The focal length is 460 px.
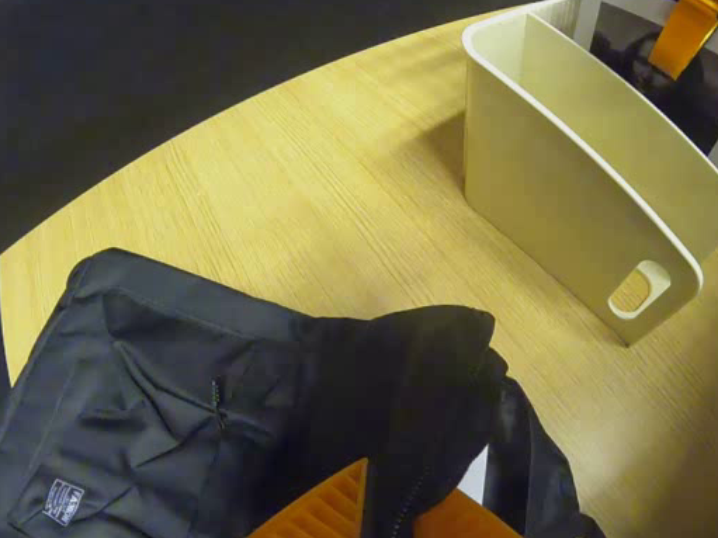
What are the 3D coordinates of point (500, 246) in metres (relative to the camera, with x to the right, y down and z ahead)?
(0.128, -0.024, 0.391)

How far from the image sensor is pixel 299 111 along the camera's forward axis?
522 millimetres

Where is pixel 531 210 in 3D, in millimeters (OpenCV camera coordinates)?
(132, -53, 325)

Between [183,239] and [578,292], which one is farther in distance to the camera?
[183,239]

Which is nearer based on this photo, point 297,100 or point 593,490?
point 593,490

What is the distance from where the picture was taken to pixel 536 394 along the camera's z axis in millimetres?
323

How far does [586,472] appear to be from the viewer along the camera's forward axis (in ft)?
0.932

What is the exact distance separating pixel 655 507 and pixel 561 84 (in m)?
0.401

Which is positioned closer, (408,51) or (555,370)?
(555,370)

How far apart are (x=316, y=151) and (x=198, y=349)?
28.8cm

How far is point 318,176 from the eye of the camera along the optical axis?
1.527 feet

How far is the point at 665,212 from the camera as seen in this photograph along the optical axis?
0.303m

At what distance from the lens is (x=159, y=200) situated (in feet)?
1.607

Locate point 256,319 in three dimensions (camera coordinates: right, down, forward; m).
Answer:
(-0.076, 0.042, 0.323)

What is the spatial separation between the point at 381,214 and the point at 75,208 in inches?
16.22

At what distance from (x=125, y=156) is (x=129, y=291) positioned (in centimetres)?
28.3

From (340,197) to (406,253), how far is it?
10.0 cm

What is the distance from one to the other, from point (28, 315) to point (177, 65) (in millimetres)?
377

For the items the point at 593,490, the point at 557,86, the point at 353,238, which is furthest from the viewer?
the point at 353,238

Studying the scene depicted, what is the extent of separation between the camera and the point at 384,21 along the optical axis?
0.518 m

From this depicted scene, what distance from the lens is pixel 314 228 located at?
433mm

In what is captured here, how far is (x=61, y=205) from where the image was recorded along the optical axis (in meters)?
0.497

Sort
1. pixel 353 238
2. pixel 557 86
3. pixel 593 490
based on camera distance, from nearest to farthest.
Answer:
pixel 593 490
pixel 557 86
pixel 353 238
